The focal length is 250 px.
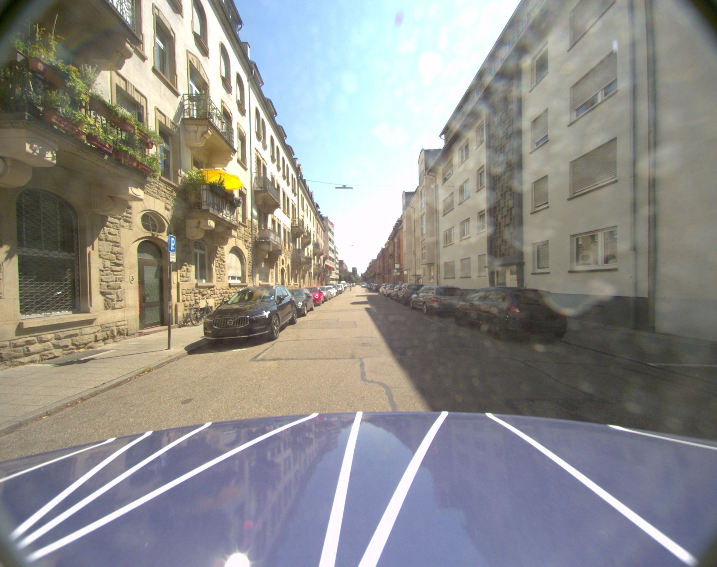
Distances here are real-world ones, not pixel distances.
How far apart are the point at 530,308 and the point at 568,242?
5468mm

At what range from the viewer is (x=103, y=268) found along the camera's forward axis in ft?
21.8

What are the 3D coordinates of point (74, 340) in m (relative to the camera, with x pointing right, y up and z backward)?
(-6.68, -1.27, -5.89)

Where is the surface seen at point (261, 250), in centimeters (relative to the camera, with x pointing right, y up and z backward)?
(-681, 250, -1741)

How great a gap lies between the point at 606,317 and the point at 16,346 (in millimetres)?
15238

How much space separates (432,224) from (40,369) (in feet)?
84.0

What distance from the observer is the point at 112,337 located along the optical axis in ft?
22.5

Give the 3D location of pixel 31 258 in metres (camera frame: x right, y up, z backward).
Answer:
(-7.06, 0.59, -5.41)

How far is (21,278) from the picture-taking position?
205 inches

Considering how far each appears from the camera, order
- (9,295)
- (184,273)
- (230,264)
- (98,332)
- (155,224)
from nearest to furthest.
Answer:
(9,295)
(98,332)
(155,224)
(184,273)
(230,264)

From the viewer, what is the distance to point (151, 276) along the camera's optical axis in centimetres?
870

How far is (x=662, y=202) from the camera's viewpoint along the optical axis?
267 inches

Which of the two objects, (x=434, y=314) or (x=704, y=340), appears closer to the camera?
(x=704, y=340)

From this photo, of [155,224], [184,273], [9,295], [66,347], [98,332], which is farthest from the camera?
[184,273]

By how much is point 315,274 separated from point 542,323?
40.6m

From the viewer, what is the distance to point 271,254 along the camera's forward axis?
792 inches

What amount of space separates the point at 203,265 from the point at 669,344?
640 inches

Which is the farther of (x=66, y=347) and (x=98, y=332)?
(x=98, y=332)

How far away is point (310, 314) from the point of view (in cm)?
1417

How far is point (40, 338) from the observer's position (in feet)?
17.3

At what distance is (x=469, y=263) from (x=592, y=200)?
9.45m

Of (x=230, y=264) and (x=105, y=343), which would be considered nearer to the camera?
(x=105, y=343)

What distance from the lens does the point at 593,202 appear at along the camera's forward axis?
343 inches
